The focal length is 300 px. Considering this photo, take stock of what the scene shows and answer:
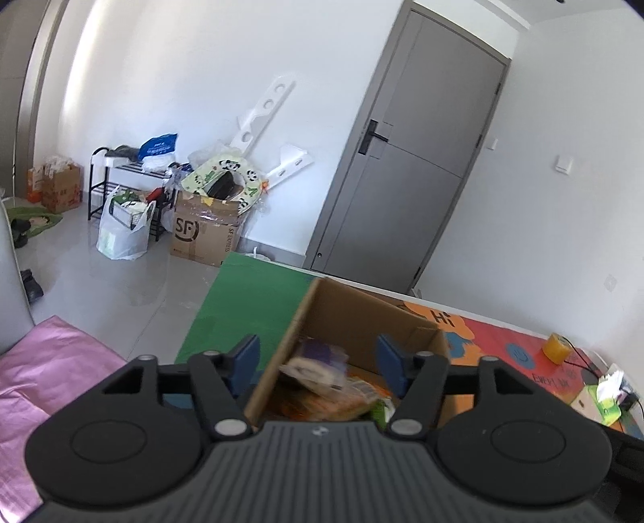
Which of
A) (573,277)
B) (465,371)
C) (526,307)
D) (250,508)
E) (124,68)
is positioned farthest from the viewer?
(124,68)

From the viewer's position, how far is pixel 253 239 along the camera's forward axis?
75.46 inches

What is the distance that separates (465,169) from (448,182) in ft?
0.507

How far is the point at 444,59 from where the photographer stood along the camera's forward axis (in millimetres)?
1400

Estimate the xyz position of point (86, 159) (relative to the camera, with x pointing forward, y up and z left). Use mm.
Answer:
(1559, 793, 1670)

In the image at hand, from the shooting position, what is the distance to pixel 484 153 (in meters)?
1.609

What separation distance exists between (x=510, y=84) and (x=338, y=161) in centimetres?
130.8

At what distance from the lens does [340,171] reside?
173.8 centimetres

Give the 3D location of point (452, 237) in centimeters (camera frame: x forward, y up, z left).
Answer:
(180.9, 20.7, -86.7)

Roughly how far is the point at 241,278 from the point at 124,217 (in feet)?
4.222

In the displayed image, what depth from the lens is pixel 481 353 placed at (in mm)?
476

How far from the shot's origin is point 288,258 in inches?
77.61

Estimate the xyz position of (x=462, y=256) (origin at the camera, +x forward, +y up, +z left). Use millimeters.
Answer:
(1654, 78, -860)

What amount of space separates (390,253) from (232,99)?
4.689 ft

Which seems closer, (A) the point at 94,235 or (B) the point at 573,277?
(B) the point at 573,277

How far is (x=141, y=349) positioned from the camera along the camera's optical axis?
1.020 metres

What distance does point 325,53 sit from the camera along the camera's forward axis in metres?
1.392

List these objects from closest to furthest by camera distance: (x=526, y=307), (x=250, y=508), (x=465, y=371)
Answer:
1. (x=250, y=508)
2. (x=465, y=371)
3. (x=526, y=307)

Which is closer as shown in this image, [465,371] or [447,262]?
[465,371]

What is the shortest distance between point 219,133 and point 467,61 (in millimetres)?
1640

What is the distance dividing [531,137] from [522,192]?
333 millimetres

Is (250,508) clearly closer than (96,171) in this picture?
Yes

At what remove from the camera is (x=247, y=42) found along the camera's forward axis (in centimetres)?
132.7
